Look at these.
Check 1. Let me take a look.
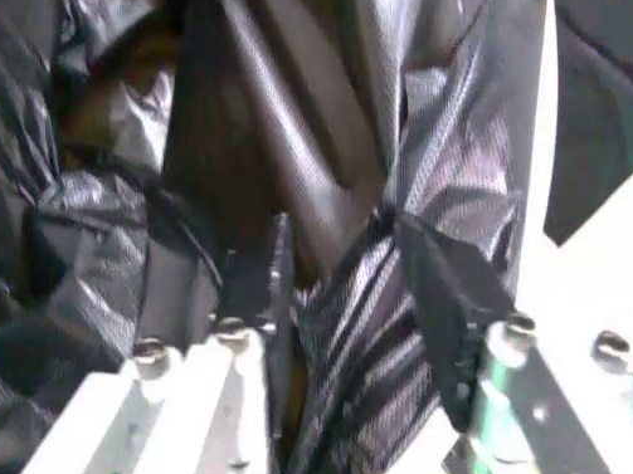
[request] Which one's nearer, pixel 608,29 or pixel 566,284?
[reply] pixel 608,29
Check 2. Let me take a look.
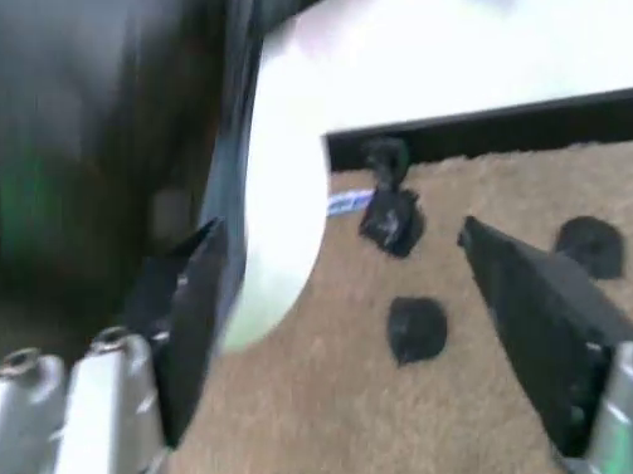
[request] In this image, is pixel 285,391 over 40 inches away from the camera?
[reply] No.
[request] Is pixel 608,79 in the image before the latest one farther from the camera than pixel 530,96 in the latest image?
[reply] No.
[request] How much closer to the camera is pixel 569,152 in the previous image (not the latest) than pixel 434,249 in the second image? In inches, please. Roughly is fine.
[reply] 5
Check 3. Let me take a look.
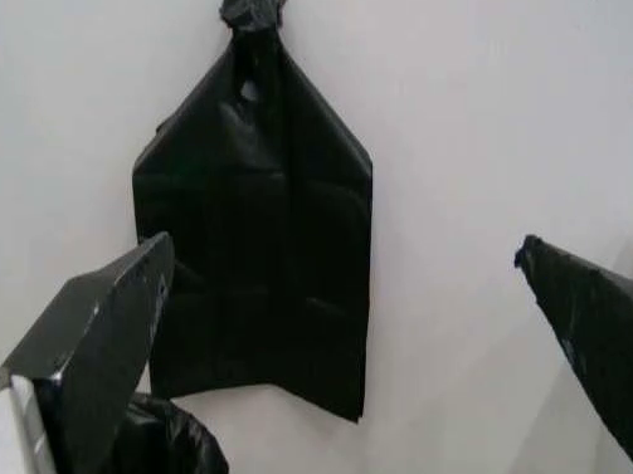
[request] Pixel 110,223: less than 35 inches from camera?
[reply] Yes.
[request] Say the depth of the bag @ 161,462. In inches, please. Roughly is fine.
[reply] 17
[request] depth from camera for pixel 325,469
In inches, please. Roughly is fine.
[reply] 24
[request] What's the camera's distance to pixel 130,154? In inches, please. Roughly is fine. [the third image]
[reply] 21
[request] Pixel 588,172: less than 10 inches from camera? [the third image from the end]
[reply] No.
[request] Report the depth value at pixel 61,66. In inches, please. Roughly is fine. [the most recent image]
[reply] 20
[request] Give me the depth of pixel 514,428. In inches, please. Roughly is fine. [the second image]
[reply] 14
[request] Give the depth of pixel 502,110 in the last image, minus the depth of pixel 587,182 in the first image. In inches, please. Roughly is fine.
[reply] 5
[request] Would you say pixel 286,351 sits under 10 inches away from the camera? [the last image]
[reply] No.
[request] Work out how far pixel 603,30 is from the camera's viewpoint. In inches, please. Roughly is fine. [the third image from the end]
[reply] 12
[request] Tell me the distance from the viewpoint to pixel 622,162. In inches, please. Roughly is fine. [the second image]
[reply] 18
